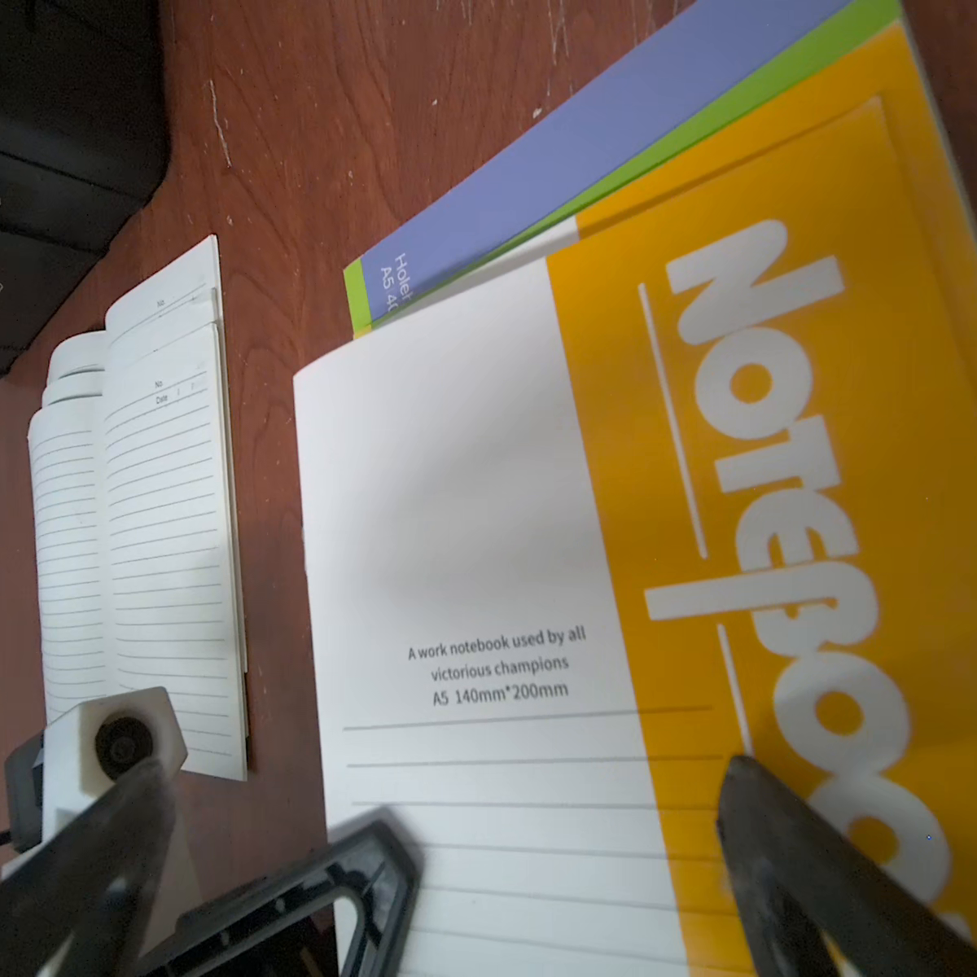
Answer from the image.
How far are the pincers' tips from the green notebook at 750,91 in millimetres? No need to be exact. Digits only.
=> 144
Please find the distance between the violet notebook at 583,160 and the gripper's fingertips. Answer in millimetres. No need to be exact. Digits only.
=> 139
